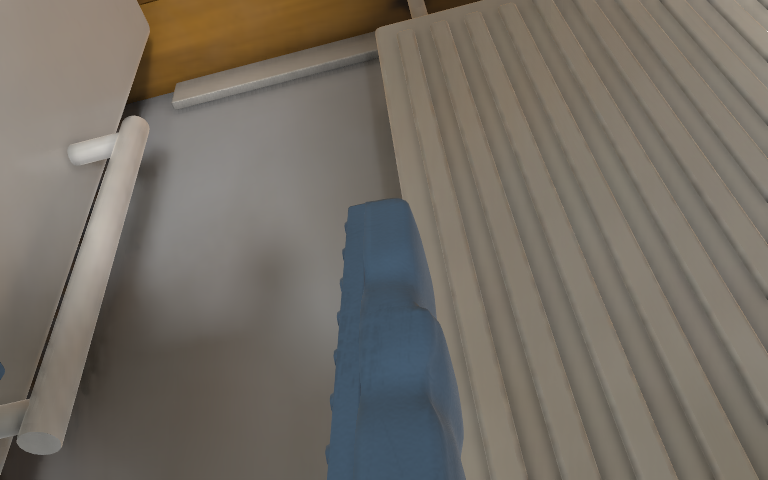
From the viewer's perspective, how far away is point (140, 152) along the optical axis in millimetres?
559

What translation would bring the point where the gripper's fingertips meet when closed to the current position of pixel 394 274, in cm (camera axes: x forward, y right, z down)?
(-2.6, 0.6, 0.3)

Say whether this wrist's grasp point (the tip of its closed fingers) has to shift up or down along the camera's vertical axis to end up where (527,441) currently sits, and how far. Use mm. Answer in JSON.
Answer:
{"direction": "down", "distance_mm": 100}

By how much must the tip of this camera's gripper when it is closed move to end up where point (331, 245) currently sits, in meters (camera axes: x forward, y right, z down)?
(0.513, -0.043, 0.002)

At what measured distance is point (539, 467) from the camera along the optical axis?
358mm

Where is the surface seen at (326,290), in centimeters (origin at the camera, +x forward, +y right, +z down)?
(61.1, -4.9, 4.3)

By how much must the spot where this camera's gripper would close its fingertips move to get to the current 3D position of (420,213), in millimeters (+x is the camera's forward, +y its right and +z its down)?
(379, 31, -22)

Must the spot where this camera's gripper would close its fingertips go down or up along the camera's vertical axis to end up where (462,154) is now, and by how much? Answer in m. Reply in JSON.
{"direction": "up", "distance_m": 0.068}

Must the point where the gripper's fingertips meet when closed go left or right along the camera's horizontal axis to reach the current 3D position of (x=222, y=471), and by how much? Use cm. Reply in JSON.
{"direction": "left", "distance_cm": 10.8}

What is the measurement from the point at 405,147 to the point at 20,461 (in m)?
0.38

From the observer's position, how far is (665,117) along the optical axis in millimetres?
522

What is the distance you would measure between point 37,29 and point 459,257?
1.249 ft

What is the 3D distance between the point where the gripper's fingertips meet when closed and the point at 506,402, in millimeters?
272

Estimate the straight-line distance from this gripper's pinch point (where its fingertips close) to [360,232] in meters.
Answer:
0.02

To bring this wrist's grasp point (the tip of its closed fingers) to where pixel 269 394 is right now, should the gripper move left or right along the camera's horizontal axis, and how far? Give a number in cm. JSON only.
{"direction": "left", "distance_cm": 8.2}

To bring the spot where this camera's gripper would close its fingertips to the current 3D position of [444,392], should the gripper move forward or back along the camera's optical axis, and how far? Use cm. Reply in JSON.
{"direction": "back", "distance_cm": 4.3}

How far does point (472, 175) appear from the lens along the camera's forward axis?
1.746 feet

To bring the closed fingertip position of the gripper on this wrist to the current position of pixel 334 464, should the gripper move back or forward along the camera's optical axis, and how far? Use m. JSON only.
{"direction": "back", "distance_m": 0.055}

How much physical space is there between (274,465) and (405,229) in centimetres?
41.9

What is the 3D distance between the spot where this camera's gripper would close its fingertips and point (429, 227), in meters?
0.37
